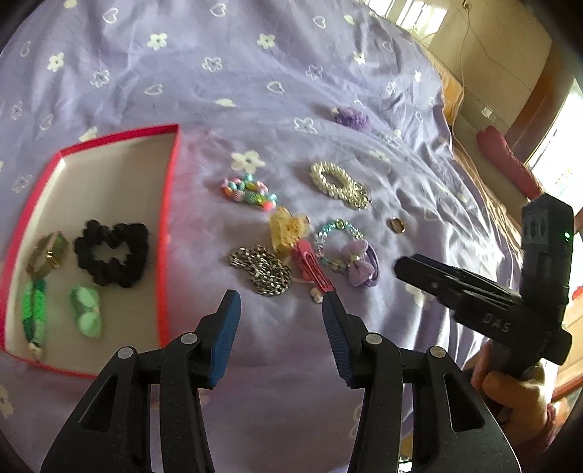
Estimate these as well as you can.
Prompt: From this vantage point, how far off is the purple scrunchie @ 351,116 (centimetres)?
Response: Close to 37.9 cm.

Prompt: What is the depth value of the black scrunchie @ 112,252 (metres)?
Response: Depth: 0.155 m.

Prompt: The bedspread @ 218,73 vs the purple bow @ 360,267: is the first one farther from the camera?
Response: Yes

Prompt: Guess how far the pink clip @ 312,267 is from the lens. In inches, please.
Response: I'd say 7.7 in.

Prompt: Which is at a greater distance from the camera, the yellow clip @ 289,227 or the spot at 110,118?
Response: The spot at 110,118, by depth.

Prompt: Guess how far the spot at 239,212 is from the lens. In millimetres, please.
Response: Looks like 223 mm.

